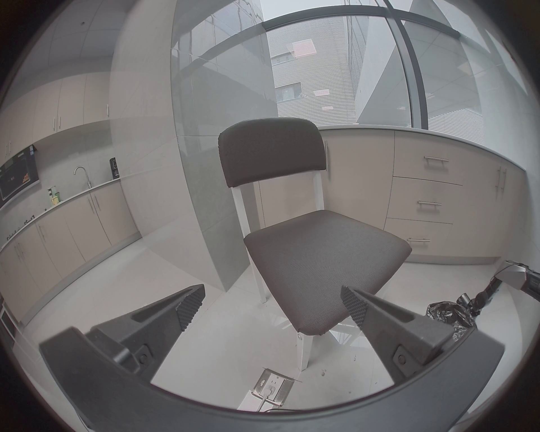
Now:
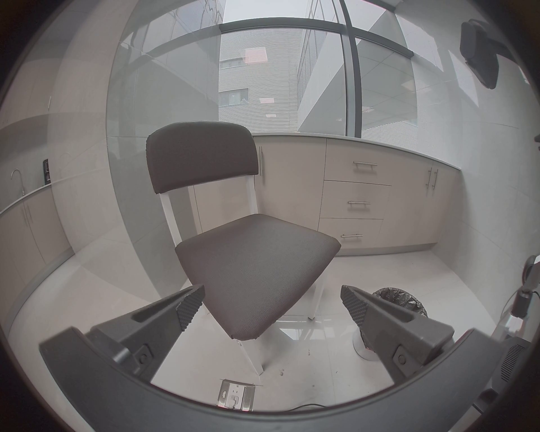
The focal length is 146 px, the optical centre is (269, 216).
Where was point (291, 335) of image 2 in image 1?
[338, 339]
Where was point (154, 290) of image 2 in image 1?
[217, 276]
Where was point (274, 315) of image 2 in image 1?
[343, 315]
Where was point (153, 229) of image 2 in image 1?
[221, 220]
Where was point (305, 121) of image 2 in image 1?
[363, 112]
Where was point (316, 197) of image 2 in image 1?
[384, 195]
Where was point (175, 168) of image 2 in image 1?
[247, 163]
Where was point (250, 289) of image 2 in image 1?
[321, 285]
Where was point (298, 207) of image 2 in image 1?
[364, 204]
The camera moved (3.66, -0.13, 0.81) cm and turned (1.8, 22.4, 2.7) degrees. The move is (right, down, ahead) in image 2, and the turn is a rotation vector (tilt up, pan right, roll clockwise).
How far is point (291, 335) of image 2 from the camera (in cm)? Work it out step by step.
Match in image 1: (338, 339)
Lens distortion: too large to triangulate
Estimated depth ≈ 51.4 cm
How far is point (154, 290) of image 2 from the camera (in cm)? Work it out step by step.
Match in image 1: (217, 276)
Lens distortion: too large to triangulate
Estimated depth ≈ 53.3 cm
